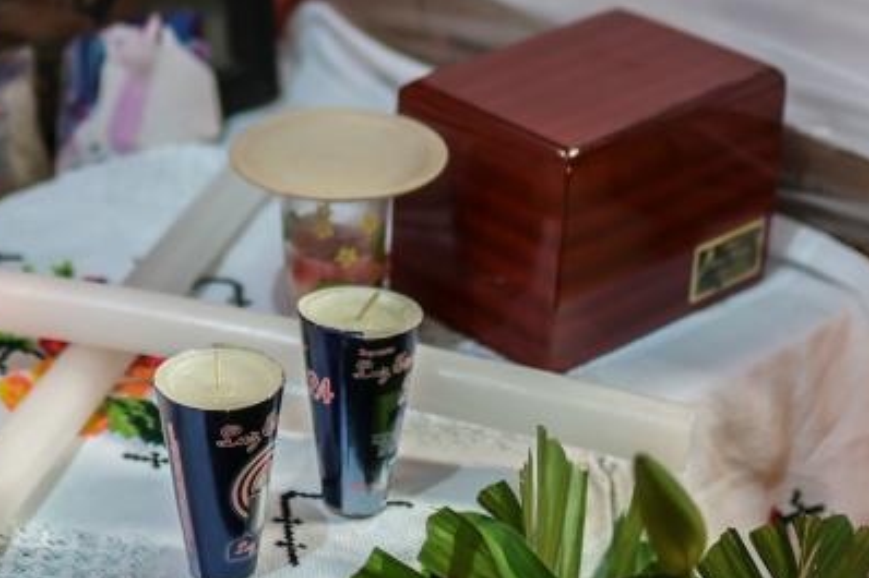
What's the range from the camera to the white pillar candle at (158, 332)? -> 1.29 metres
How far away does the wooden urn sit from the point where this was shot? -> 1.31 metres
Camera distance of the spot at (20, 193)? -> 1.50 metres
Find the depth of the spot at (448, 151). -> 1.35 metres
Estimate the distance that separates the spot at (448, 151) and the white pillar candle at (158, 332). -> 0.16 metres
